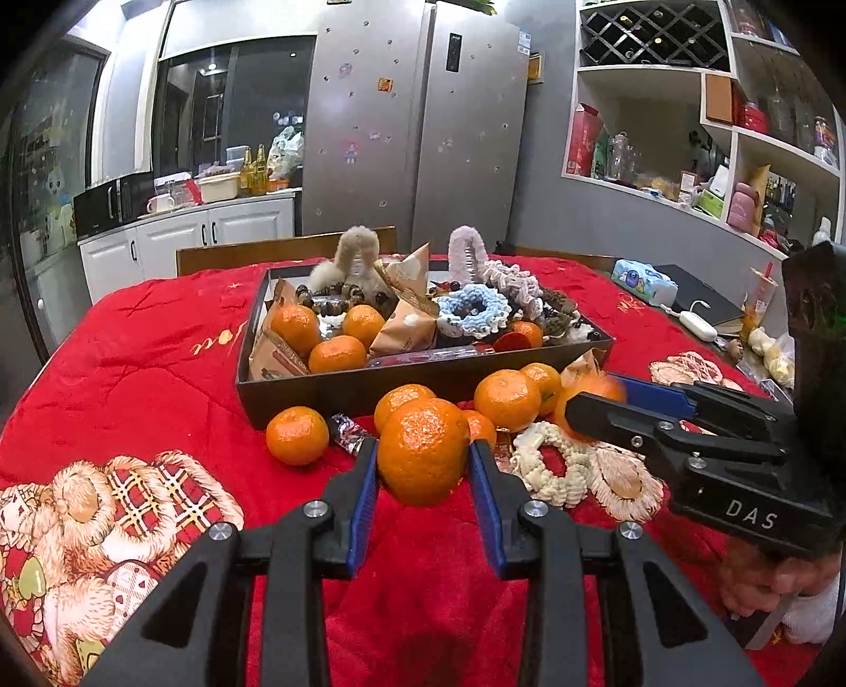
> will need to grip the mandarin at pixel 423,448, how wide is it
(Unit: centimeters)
About 3.1 centimeters across.
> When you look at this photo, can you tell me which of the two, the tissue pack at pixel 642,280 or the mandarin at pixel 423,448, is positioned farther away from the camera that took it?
My answer is the tissue pack.
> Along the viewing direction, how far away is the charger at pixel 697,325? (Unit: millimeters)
The camera is 448 millimeters from the charger at pixel 697,325.
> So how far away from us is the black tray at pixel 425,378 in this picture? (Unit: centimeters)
Approximately 21.2 centimeters.
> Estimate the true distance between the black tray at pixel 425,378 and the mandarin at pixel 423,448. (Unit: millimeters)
Best guess: 112 millimeters.
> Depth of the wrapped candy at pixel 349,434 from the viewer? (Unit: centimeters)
The camera is 18.8 centimeters from the wrapped candy at pixel 349,434.
